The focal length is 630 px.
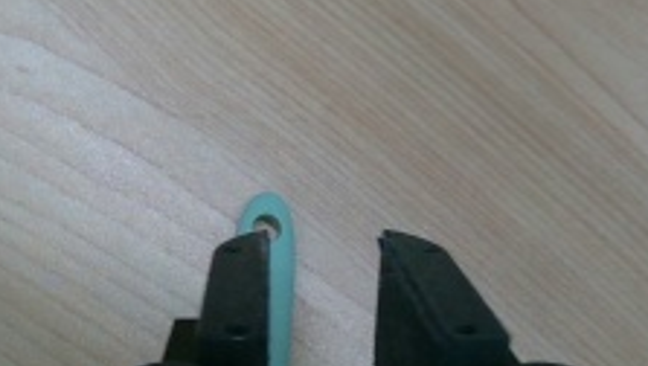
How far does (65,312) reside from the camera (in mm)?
139

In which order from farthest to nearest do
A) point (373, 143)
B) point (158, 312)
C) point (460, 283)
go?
point (373, 143)
point (158, 312)
point (460, 283)

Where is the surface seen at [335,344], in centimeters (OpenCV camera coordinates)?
(0.3, 3.9, 14.9)

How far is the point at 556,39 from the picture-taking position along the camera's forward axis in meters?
0.183

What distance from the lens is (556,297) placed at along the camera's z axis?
16.2 cm

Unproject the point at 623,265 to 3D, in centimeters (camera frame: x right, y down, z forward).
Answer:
(7.7, 2.2, 16.7)

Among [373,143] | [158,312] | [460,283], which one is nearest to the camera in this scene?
[460,283]

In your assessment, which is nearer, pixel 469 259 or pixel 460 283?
pixel 460 283

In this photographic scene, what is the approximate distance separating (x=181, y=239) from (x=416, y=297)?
0.261 feet

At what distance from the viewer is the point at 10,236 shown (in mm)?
142

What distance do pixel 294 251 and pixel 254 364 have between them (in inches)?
3.20

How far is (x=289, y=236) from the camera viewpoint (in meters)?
0.152

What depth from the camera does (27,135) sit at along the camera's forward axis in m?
0.149

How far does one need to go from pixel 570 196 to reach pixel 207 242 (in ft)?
0.311

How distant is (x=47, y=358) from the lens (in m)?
0.136

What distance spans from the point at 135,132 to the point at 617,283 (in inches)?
5.03

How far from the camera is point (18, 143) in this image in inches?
5.85

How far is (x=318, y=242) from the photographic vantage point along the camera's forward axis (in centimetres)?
15.5

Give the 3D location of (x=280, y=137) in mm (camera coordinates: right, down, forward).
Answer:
(-11, -11, 161)

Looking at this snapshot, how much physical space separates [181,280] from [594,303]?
104 mm

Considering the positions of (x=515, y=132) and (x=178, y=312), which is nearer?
(x=178, y=312)

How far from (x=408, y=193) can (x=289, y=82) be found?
42 millimetres
